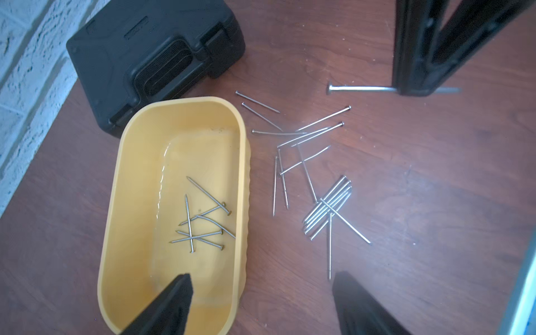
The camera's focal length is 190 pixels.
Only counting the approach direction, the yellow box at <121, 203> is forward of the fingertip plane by 4.9 in.
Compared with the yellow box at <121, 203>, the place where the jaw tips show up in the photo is lower.
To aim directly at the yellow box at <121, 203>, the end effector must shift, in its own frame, down.
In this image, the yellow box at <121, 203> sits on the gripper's left.
